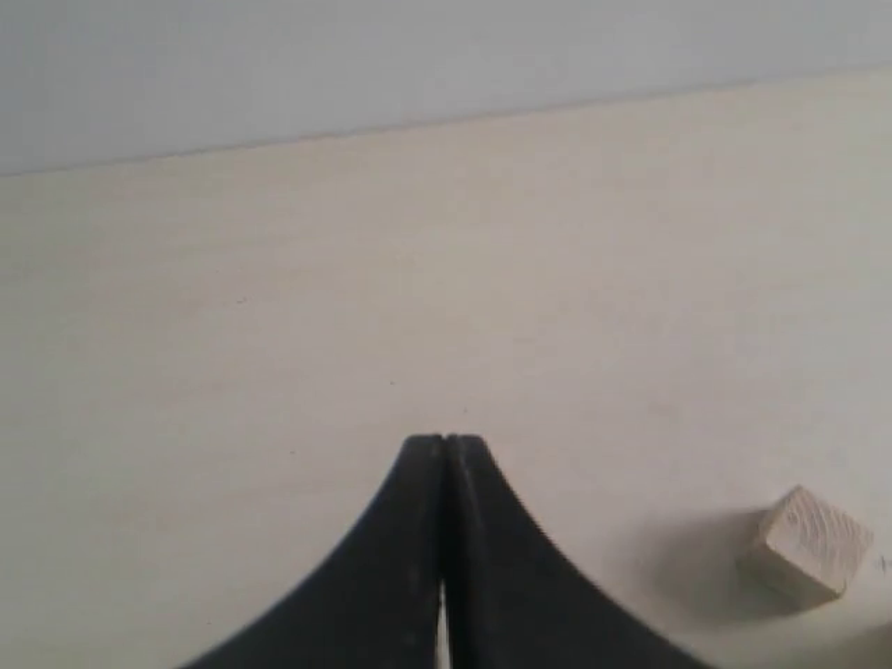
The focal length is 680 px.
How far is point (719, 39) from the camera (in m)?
0.534
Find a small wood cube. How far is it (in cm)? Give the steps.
Position in the image: (810, 547)
Endpoints: (780, 592), (833, 508)
Apparent span = √((833 - 780)² + (592 - 508)²) = 99 px
True span ≈ 5.0 cm
Distance = focal length · true span / apparent span = 680 · 5.0 / 99 = 34.3 cm
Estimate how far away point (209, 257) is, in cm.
48.1
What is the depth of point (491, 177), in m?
0.522
